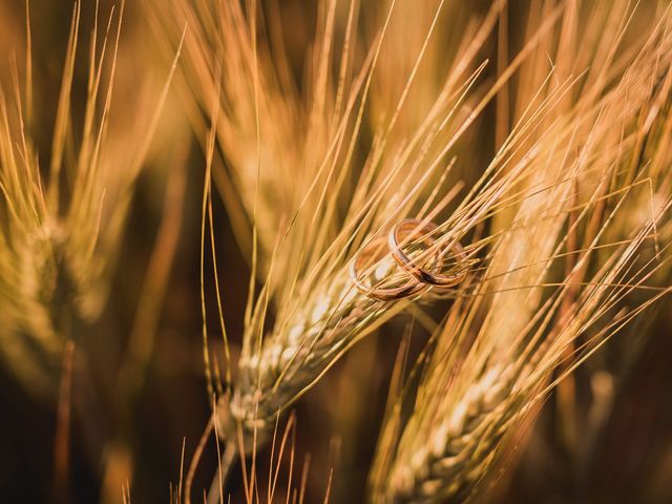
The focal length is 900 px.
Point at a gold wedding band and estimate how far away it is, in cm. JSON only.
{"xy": [374, 290], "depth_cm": 24.2}
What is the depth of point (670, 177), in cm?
30.2
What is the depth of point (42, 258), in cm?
30.0
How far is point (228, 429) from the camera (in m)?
0.296
